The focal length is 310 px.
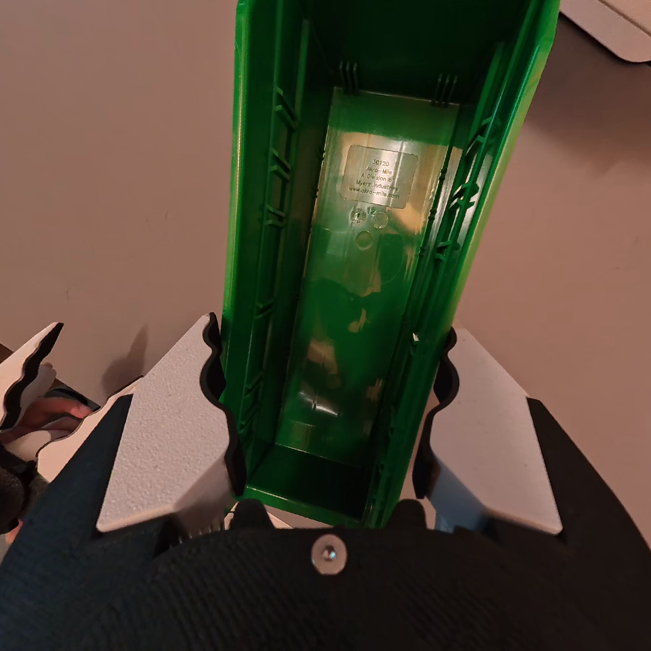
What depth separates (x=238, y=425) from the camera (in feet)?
0.571

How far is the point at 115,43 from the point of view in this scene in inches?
11.81

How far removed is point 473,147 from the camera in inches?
5.33

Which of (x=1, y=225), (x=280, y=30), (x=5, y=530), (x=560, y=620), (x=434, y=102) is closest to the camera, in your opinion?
(x=560, y=620)

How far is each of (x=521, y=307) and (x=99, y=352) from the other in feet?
1.615

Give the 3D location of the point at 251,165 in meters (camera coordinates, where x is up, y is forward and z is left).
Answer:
(0.064, 0.130, 0.030)

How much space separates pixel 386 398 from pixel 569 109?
0.264 metres

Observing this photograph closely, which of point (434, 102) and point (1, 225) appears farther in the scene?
point (1, 225)

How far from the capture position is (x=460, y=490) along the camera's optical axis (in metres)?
0.062

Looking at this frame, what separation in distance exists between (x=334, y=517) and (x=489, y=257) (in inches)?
9.84

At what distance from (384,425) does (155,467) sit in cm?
13.9

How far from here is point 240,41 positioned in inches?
4.47

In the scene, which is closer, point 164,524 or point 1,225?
point 164,524

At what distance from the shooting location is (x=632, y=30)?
22.3 cm

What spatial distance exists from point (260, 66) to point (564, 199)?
10.29 inches

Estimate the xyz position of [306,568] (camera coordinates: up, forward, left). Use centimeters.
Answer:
(-3.8, 4.6, 0.3)

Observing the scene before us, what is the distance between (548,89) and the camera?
0.244 metres

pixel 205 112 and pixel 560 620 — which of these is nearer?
pixel 560 620

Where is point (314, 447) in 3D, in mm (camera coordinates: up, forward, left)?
(-92, 225, 8)

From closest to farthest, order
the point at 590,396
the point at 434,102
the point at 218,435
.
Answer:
1. the point at 218,435
2. the point at 434,102
3. the point at 590,396

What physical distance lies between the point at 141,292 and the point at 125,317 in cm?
4.3

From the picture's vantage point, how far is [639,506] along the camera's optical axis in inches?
12.28

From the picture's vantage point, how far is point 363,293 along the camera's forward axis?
0.197 meters
